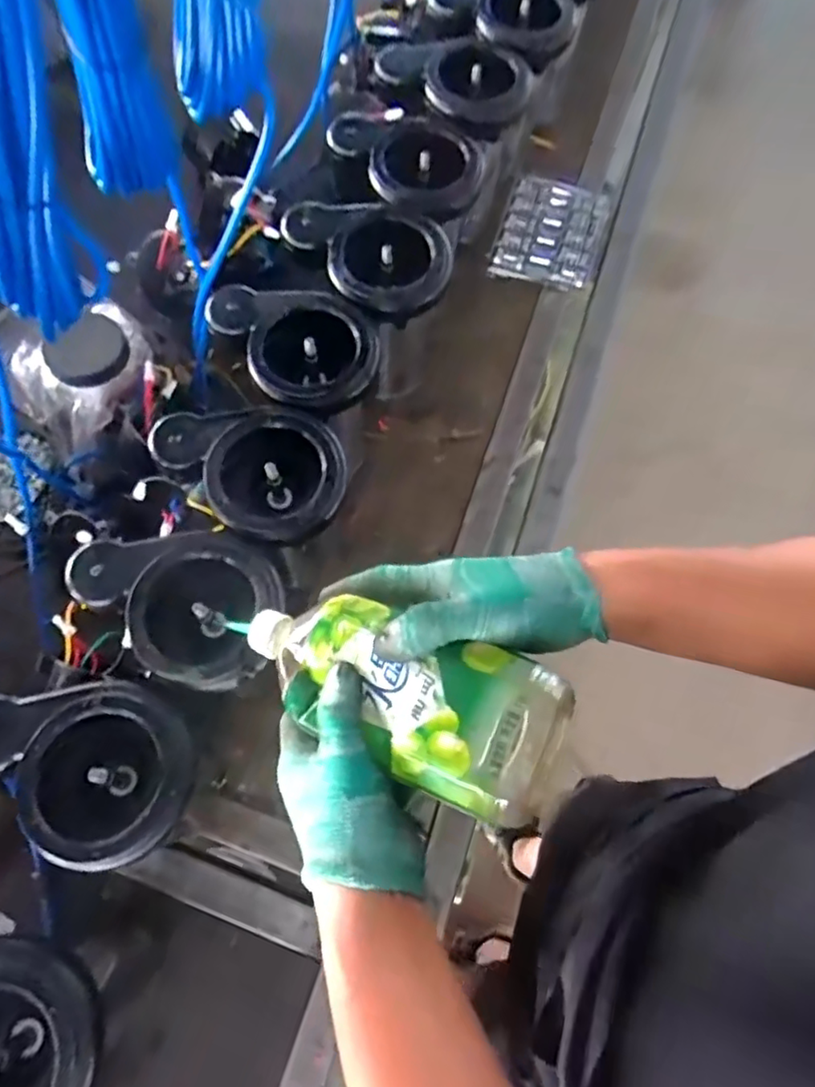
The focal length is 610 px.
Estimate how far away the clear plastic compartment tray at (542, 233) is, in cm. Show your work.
Edge pixels: (563, 181), (537, 284)
True size ~ 13.9 cm
Apparent size = sqrt((563 - 537)**2 + (284 - 181)**2) = 106 px
Depth = focal length * true size / apparent size = 610 * 13.9 / 106 = 80.0 cm
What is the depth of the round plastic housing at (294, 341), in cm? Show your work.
Edge pixels: (209, 330), (378, 330)
True size ~ 15.7 cm
Apparent size = 378 - 209 = 169 px
Depth = focal length * true size / apparent size = 610 * 15.7 / 169 = 56.7 cm
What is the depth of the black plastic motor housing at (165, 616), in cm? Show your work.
Edge pixels: (66, 590), (286, 590)
True size ~ 17.6 cm
Apparent size = 286 - 66 = 220 px
Depth = focal length * true size / apparent size = 610 * 17.6 / 220 = 48.8 cm
